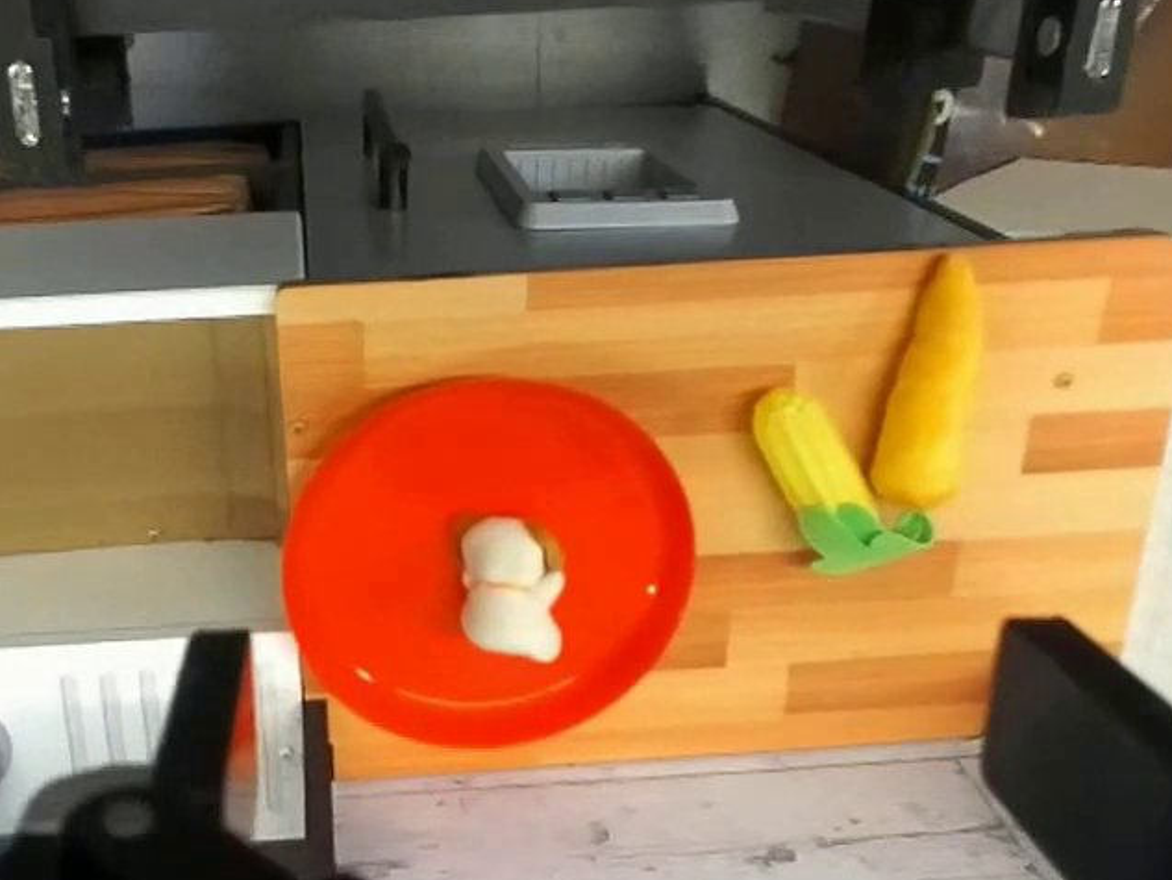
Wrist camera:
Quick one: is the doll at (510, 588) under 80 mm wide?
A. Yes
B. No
A.
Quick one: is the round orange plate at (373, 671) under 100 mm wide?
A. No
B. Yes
A.
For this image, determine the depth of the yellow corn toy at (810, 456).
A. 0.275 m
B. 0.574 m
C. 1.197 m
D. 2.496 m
B.
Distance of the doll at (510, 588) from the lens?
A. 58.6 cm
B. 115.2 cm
A.
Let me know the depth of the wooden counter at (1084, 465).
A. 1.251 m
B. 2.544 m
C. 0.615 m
C.
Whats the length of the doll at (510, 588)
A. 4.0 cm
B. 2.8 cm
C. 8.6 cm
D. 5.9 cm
D.
